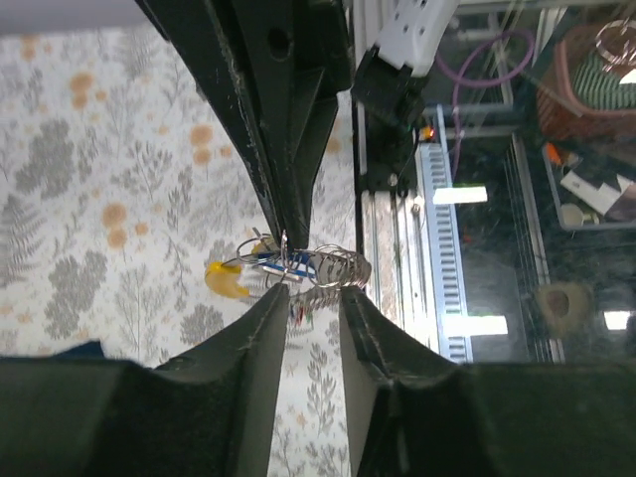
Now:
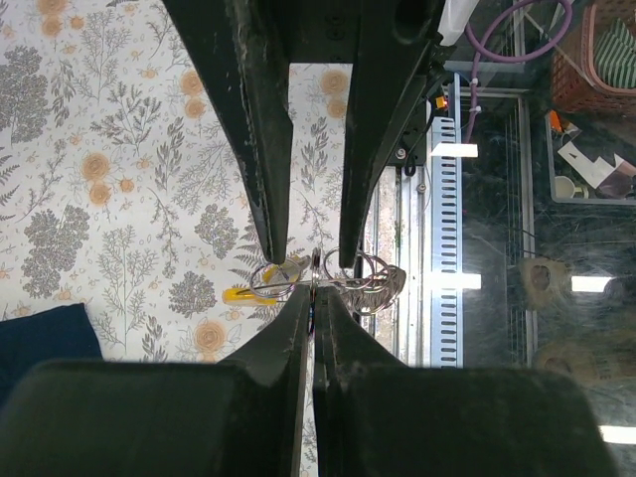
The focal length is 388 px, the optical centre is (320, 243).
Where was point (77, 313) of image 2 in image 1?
[93, 349]
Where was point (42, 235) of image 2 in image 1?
[64, 279]
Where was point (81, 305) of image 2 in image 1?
[98, 343]
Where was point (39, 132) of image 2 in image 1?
[65, 189]
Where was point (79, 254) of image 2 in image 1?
[97, 295]
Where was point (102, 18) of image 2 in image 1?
[122, 90]
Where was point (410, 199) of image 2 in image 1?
[406, 220]
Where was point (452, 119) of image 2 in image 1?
[439, 145]
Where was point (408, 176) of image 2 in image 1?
[402, 199]
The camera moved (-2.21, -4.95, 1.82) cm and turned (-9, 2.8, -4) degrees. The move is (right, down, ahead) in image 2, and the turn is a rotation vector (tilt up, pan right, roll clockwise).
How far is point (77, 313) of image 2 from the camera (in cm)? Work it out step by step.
Match in image 1: (93, 349)
Lens distortion: small
With the camera's turn undone = (93, 349) rotated by (9, -2.8, 4) degrees = (69, 271)
Shift in y = 271 - 313 = -42 px
Pixels from centre = 271 - 243 = 28 px
Depth = (focal length * move down - pixels from centre * move ahead) / shift = (388 * (-4.95) - 28 * 1.82) / (-42) = (-1920.6 - 50.96) / (-42) = -1971.56 / (-42) = 46.9 cm
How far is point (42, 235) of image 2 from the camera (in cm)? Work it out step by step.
Match in image 1: (64, 279)
Lens distortion: small
With the camera's turn undone = (64, 279) rotated by (9, -2.8, 4) degrees = (36, 199)
Shift in y = 199 - 235 = -36 px
Pixels from centre = 199 - 243 = -44 px
Depth = (focal length * move down - pixels from centre * move ahead) / shift = (388 * (-4.95) - (-44) * 1.82) / (-36) = (-1920.6 - (-80.08)) / (-36) = -1840.52 / (-36) = 51.1 cm
